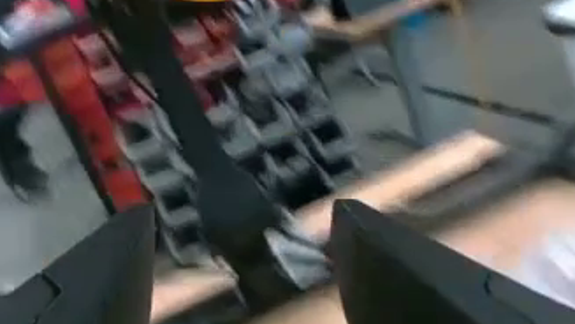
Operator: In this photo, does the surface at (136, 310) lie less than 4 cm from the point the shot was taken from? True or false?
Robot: false
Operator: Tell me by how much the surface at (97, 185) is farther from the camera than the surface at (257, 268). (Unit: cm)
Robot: 193.2
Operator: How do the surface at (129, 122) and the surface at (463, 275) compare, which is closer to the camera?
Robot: surface at (463, 275)
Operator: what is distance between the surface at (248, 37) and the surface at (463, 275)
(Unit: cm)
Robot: 217.5
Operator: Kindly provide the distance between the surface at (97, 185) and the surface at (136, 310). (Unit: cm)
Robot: 266.2
